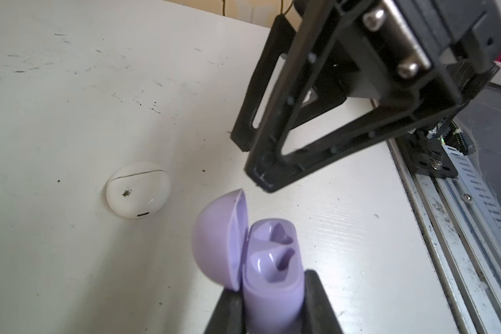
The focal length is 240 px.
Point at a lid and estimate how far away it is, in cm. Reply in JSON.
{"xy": [217, 241], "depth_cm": 8.1}
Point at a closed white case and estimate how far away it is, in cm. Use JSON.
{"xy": [137, 190], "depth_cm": 20.3}
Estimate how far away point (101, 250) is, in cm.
18.7
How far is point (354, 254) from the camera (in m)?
0.231
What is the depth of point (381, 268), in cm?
22.8
